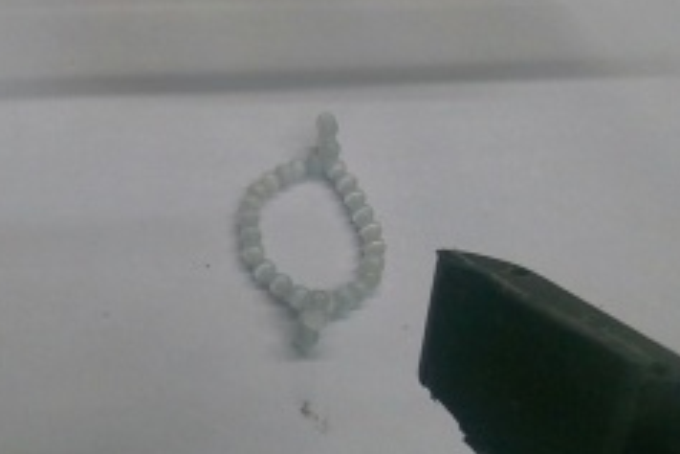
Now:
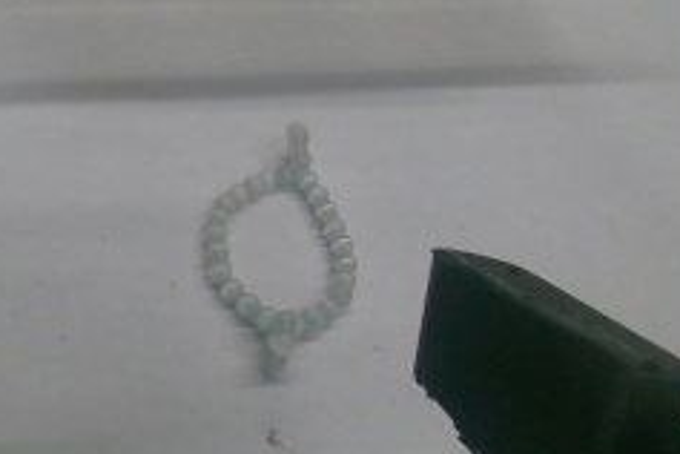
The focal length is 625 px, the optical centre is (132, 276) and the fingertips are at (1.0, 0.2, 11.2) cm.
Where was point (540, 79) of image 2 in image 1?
[562, 73]
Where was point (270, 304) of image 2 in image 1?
[302, 283]
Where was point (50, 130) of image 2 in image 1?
[86, 123]
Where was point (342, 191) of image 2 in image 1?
[370, 179]
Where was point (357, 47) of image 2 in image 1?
[383, 43]
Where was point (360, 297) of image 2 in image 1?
[388, 278]
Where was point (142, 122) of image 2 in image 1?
[175, 114]
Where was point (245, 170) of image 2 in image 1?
[276, 159]
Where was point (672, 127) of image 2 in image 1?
out of view
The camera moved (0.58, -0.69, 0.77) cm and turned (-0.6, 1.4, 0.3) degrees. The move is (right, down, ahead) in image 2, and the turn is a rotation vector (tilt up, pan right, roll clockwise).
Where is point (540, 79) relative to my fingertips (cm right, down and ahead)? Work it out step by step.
Same point in image 1: (562, 73)
Lens distortion: small
Corrected for the turn = (562, 73) rotated by (0.6, -1.4, -0.3) degrees = (540, 67)
Parallax in y = 67 - 79 = -12 px
Pixels from centre = 67 - 276 = -209 px
Depth = (focal length · move down - pixels from centre · move ahead) / parallax = (625 · (-0.69) - (-209) · 0.77) / (-12) = (-431.25 - (-160.93)) / (-12) = -270.32 / (-12) = 22.5 cm
Right of the camera ≈ 14.9 cm
Down from the camera ≈ -7.2 cm
Offset = (right, down, depth) - fingertips = (14.9, -7.2, 22.5) - (1.0, 0.2, 11.2) = (13.9, -7.4, 11.3) cm
If I closed now, would that point be between the fingertips? no
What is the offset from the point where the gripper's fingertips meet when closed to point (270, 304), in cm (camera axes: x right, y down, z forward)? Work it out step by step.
Same point in image 1: (302, 283)
Lens distortion: small
Corrected for the turn = (302, 283) rotated by (0.6, -1.4, -0.3) degrees = (286, 276)
Parallax in y = 276 - 304 = -28 px
Pixels from centre = 276 - 276 = 0 px
Depth = (focal length · move down - pixels from centre · move ahead) / parallax = (625 · (-0.69) - 0 · 0.77) / (-28) = (-431.25 - 0) / (-28) = -431.25 / (-28) = 15.4 cm
Right of the camera = (x - centre x) · depth / focal length = (270 - 132) · 15.4 / 625 = 3.4 cm
Down from the camera = (y - centre y) · depth / focal length = (304 - 276) · 15.4 / 625 = 0.7 cm
Offset = (right, down, depth) - fingertips = (3.4, 0.7, 15.4) - (1.0, 0.2, 11.2) = (2.4, 0.5, 4.2) cm
If I closed now, would that point be between the fingertips? no
